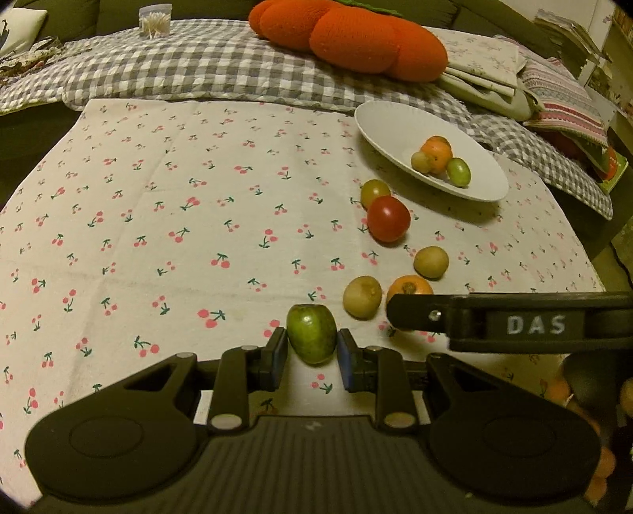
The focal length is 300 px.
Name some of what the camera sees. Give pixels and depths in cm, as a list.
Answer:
- orange pumpkin cushion (352,40): 31.4 cm
- cherry-print cloth (178,222): 21.7 cm
- checked blanket (198,71): 32.6 cm
- green fruit (311,333): 14.5 cm

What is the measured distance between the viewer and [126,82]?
304mm

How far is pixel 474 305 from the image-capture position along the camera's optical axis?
0.088m

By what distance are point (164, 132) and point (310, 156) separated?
0.580 ft

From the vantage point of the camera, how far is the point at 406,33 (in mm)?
332

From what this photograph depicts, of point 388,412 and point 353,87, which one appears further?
point 353,87

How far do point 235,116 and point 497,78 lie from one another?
0.567 m

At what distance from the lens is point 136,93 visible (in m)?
0.315

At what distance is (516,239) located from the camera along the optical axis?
302 mm

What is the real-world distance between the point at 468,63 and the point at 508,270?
20.93 inches

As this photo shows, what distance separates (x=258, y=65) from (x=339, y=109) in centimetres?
13.5

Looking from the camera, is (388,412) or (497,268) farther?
(497,268)

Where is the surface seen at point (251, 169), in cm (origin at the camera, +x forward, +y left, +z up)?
(27.1, 5.9, 9.4)

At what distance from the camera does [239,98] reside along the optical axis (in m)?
0.346

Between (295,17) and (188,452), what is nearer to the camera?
(188,452)

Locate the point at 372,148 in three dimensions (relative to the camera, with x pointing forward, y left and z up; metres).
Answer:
(0.338, -0.073, 0.145)

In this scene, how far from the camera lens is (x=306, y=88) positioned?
1.173 feet

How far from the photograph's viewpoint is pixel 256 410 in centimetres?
14.8
